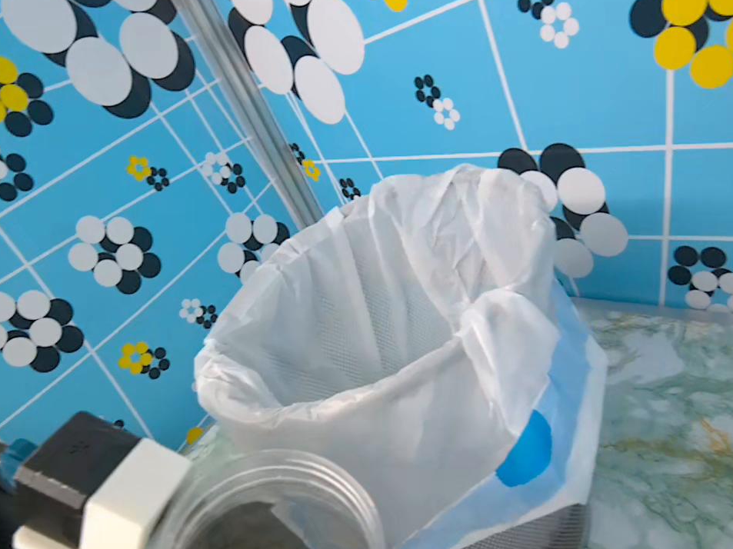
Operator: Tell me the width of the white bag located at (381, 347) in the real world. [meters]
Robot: Somewhere near 0.192 meters.
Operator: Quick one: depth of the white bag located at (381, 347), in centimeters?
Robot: Around 47.4 centimeters.
